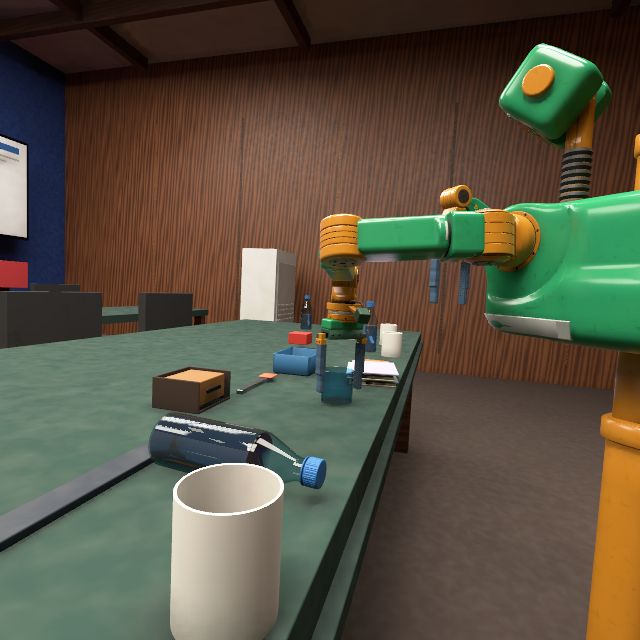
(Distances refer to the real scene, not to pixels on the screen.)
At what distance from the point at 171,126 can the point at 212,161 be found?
89.7cm

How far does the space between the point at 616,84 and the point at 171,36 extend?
18.180 ft

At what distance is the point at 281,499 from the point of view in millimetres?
284

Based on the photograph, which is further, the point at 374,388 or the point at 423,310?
the point at 423,310

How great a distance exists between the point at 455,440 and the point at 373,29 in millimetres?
5065

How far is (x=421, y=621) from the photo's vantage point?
1258 mm

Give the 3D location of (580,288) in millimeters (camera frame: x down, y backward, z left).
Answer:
(-42, -542, -344)

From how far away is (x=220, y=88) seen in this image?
594.7 centimetres

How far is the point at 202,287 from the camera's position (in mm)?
6211

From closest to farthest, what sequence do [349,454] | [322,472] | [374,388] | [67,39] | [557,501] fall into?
[322,472] → [349,454] → [374,388] → [557,501] → [67,39]

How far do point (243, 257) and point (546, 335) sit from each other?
4.55 metres

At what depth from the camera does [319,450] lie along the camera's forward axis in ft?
1.99

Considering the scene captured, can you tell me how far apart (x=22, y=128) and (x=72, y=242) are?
5.717ft

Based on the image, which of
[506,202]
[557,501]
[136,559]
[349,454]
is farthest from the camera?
[506,202]

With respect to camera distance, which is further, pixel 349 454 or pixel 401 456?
pixel 401 456

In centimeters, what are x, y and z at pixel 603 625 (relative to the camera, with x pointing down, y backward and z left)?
(43.3, -58.1, -40.1)

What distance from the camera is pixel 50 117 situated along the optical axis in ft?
21.26

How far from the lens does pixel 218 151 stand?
6.01 meters

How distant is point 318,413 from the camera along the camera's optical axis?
2.587 feet

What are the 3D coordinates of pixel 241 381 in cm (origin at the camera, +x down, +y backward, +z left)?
(15.3, -102.2, 19.5)

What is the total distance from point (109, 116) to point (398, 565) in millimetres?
7412

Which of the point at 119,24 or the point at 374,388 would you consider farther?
the point at 119,24

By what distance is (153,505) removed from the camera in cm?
43.5
